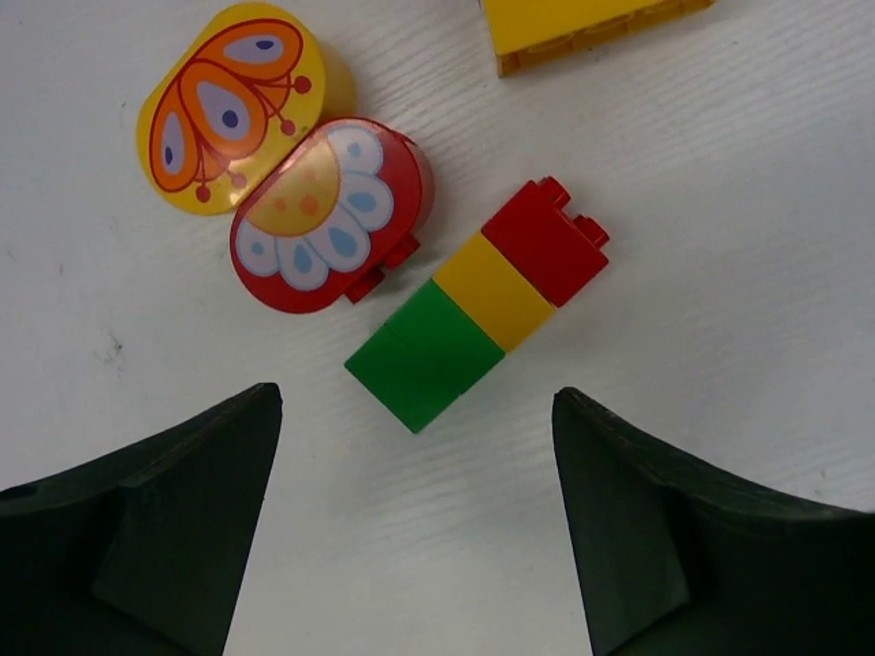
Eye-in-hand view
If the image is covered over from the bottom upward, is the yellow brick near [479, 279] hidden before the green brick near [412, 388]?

No

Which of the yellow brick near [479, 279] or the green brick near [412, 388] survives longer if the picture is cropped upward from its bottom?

The yellow brick

